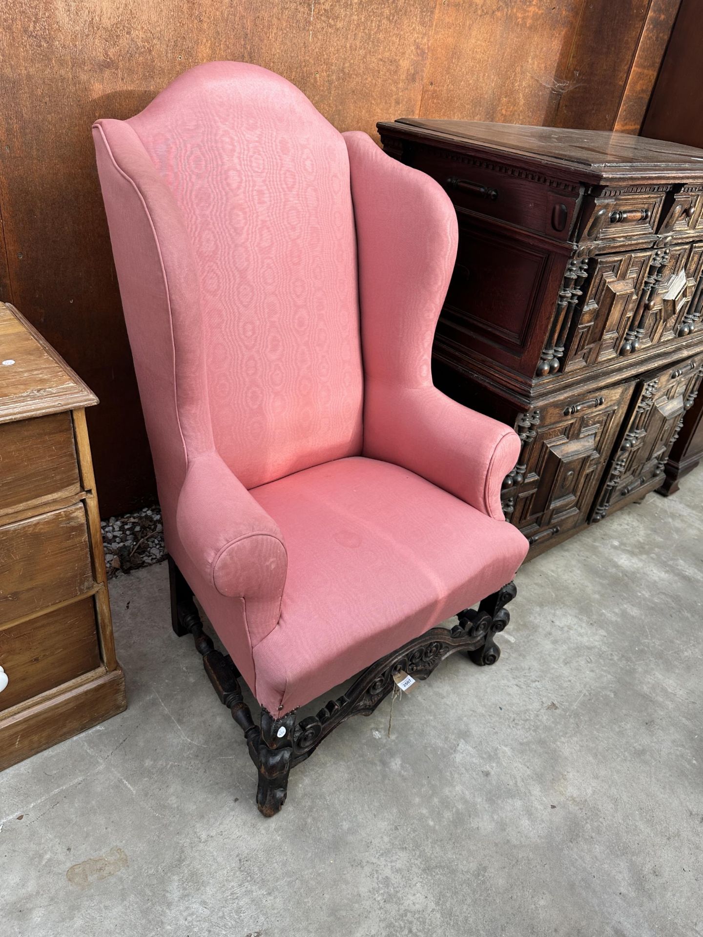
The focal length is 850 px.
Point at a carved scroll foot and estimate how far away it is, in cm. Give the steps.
Location: (274, 761)
Opposite edges: (269, 816), (279, 719)
Apparent size = sqrt((279 - 269)^2 + (816 - 719)^2) = 98 px
Actual size ≈ 19.0 cm
Depth = focal length * actual size / apparent size = 850 * 19.0 / 98 = 164.8 cm
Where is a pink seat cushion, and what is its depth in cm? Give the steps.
Location: (369, 571)
Opposite edges: (255, 657), (463, 501)
Apparent size = sqrt((463 - 255)^2 + (657 - 501)^2) = 260 px
Actual size ≈ 52.5 cm
Depth = focal length * actual size / apparent size = 850 * 52.5 / 260 = 171.6 cm
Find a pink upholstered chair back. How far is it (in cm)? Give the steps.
Location: (237, 272)
Opposite edges: (203, 66), (271, 478)
Apparent size = sqrt((271 - 203)^2 + (478 - 66)^2) = 418 px
Actual size ≈ 86.9 cm
Depth = focal length * actual size / apparent size = 850 * 86.9 / 418 = 176.7 cm
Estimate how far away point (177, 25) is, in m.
1.86
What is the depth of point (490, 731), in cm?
196.7
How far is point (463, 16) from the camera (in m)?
2.30
